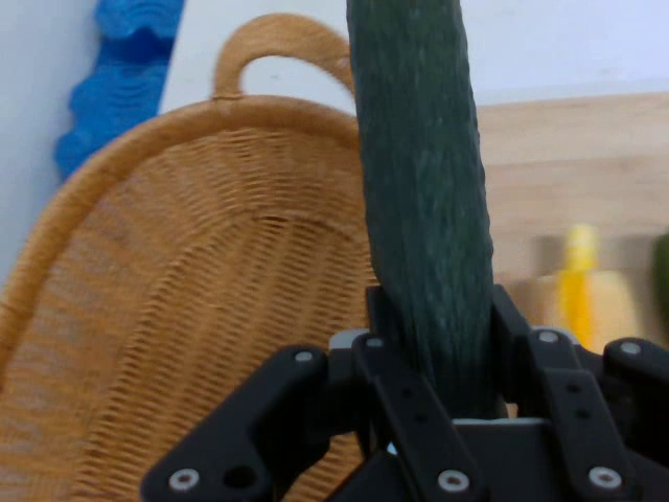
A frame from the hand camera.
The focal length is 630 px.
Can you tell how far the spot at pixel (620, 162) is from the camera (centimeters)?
39.7
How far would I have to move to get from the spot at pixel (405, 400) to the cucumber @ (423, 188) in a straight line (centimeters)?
6.3
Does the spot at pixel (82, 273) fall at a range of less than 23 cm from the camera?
No
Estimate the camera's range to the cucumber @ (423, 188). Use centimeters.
16.2
